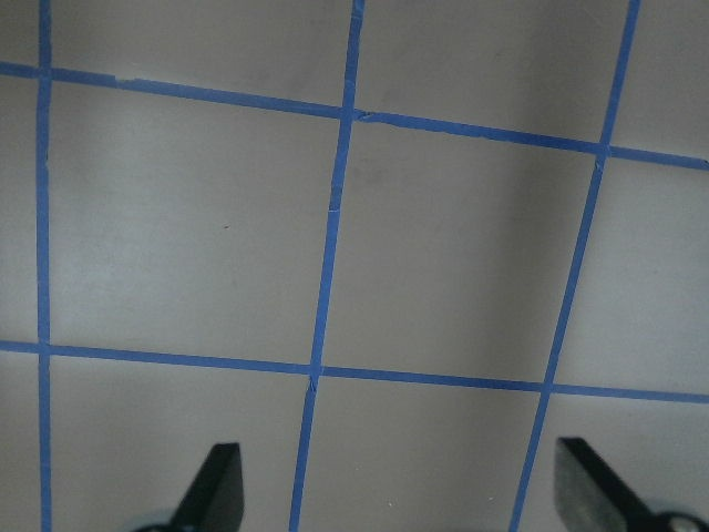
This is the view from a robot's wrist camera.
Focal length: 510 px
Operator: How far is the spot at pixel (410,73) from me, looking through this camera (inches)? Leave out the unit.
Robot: 17.2
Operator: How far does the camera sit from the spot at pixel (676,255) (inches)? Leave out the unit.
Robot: 19.8
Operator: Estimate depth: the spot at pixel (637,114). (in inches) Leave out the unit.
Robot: 18.3
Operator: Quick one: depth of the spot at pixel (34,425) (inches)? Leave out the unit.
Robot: 18.8
